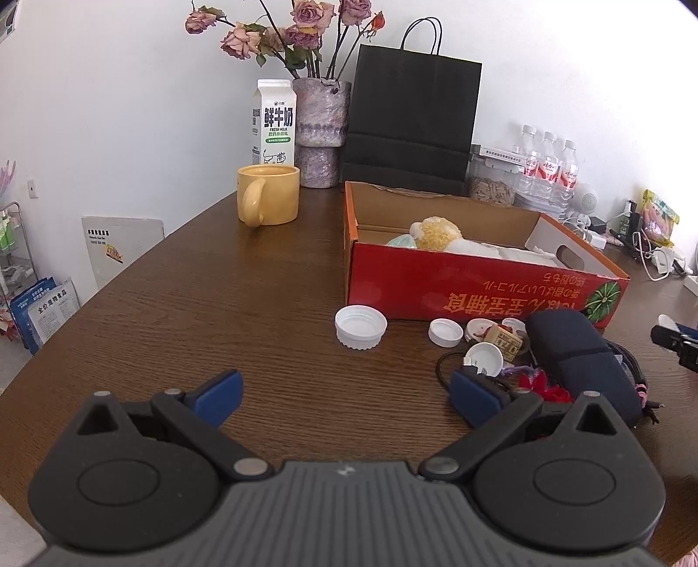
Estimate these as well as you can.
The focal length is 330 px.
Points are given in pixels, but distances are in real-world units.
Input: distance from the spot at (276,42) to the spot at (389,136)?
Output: 31.9 cm
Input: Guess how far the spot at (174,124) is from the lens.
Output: 72.3 cm
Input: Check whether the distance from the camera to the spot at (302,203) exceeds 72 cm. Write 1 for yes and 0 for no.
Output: 0
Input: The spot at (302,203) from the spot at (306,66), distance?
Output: 29.8 cm
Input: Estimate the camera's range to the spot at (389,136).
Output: 60.3 cm
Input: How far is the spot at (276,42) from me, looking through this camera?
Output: 51.7 cm
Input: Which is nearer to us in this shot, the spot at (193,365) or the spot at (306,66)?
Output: the spot at (193,365)
